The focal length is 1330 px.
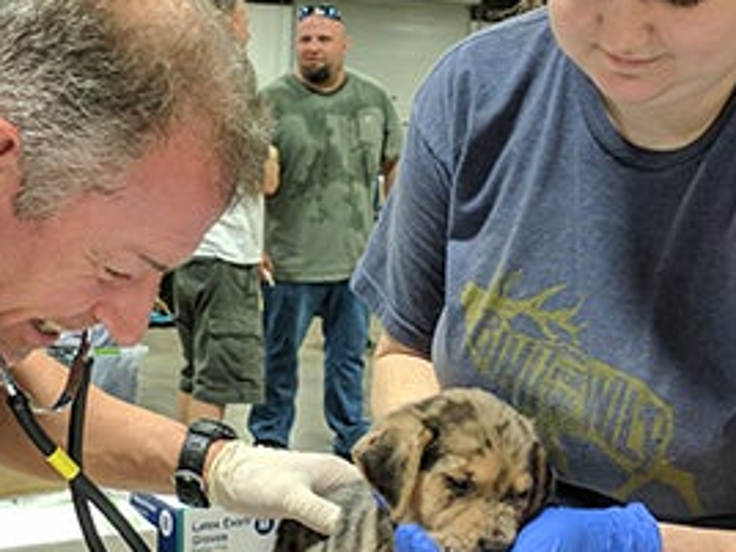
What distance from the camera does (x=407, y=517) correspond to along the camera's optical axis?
4.04 feet

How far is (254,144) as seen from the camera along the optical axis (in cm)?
109

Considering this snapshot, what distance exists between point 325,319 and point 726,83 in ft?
15.0

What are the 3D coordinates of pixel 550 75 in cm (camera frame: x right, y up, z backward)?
(18, 20, -135)

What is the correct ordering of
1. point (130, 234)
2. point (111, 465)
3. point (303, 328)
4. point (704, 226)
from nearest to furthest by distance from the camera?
point (130, 234) → point (704, 226) → point (111, 465) → point (303, 328)

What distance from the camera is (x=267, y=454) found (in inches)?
67.5

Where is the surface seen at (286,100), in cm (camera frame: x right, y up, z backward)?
(-34, 74, -554)

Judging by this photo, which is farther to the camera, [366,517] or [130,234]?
[366,517]

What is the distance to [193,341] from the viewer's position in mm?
5301

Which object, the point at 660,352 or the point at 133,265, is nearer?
the point at 133,265

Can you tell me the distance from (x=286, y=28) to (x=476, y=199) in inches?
510

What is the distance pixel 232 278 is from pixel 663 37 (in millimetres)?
4108

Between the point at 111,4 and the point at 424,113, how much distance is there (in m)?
0.55

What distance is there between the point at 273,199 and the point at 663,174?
14.3ft

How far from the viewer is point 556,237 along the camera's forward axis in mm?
1306

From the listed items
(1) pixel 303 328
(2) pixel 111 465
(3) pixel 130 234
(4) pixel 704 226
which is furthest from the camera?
(1) pixel 303 328

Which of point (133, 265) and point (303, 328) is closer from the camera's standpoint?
point (133, 265)

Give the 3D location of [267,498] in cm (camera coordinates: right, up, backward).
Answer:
(-13, -28, -166)

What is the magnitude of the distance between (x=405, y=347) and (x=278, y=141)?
160 inches

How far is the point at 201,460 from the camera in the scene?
65.9 inches

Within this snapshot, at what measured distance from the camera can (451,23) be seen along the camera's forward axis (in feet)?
49.6

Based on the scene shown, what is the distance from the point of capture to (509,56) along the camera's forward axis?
1406 millimetres

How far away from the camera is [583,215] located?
1.29 meters
